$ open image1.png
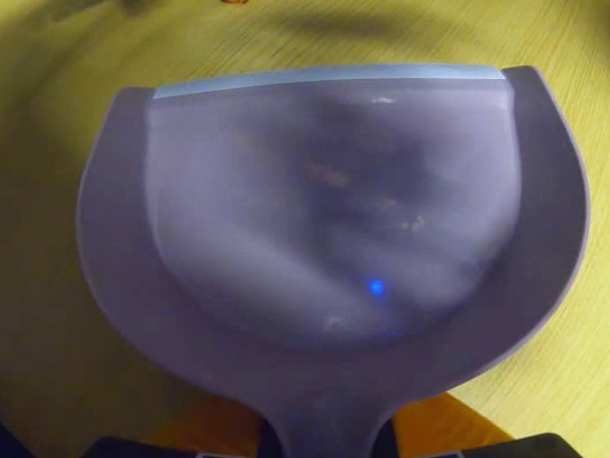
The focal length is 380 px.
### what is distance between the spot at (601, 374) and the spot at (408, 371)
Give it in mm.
103

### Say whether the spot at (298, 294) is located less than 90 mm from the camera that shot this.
no

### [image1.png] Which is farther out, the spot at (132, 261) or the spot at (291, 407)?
spot at (132, 261)

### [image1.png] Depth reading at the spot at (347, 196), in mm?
147

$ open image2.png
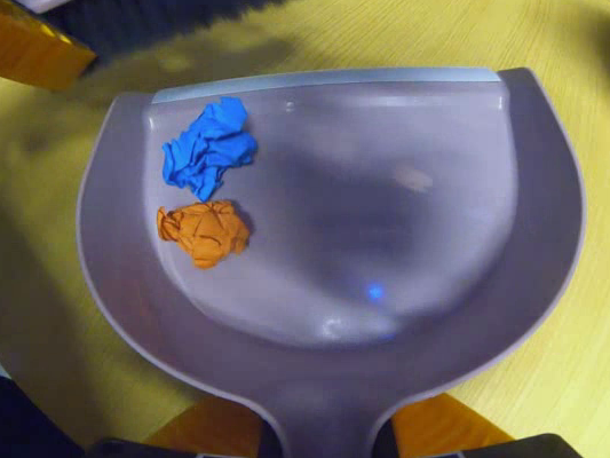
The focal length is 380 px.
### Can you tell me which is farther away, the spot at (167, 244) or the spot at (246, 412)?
spot at (167, 244)

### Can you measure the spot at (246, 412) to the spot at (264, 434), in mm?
16

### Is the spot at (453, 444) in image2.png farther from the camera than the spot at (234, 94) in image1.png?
no

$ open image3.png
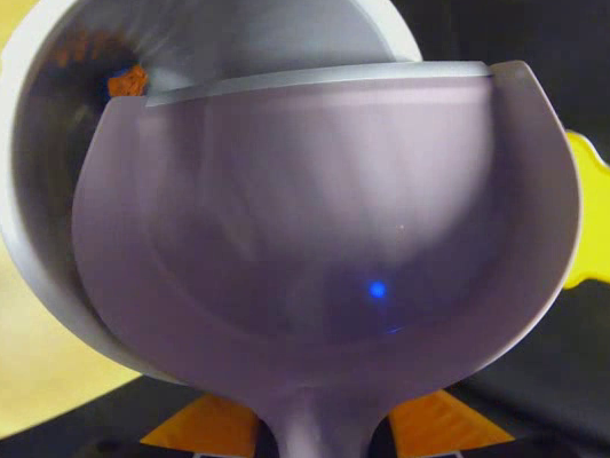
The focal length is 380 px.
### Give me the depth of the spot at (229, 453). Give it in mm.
80

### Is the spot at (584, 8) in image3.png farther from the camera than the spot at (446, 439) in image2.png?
yes

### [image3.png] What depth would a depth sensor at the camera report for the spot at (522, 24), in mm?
243

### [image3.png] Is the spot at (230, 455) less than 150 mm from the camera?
yes

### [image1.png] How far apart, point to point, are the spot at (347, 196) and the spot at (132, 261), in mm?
94

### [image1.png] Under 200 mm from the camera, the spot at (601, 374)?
yes

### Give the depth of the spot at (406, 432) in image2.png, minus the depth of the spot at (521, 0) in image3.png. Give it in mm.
-141

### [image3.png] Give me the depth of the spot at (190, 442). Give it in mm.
85

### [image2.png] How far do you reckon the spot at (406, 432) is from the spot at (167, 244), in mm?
138

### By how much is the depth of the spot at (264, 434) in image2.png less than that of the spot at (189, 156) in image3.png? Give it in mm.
63

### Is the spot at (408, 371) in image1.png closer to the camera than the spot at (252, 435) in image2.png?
no

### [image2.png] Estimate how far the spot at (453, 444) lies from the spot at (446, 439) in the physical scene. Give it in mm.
4

